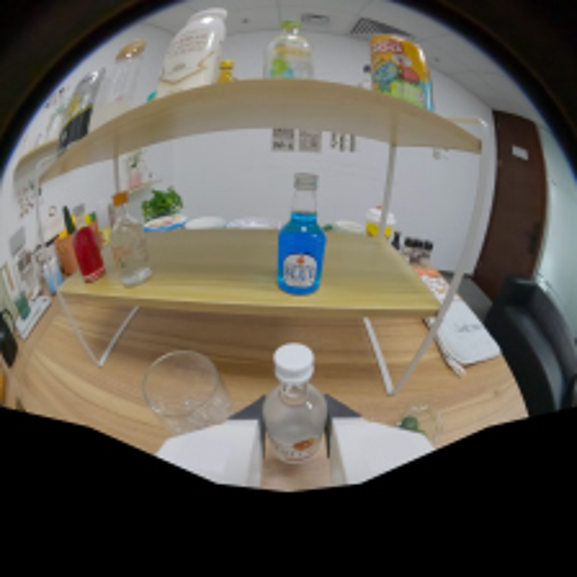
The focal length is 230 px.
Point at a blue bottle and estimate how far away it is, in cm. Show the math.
Position in the image: (302, 240)
Opposite edges: (279, 234), (323, 234)
Span in the image = 323 - 279 = 44 px
Real span: about 3.4 cm
Depth = focal length * real span / span in the image = 230 * 3.4 / 44 = 17.8 cm
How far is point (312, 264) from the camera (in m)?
0.18
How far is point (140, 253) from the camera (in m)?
0.19
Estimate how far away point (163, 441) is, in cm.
19.5
